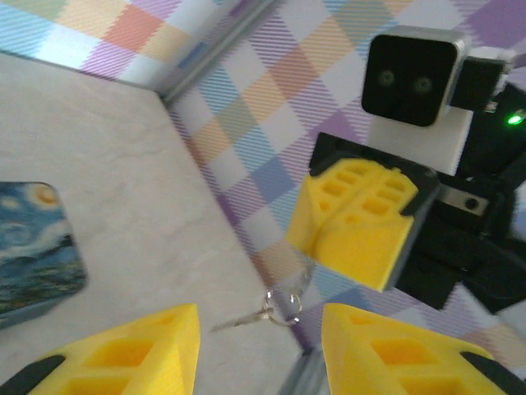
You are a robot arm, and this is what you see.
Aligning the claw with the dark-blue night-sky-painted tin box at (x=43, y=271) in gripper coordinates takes 20.5 cm left and 12.4 cm down.
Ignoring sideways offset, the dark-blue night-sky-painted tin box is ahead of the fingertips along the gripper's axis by 17.5 cm.
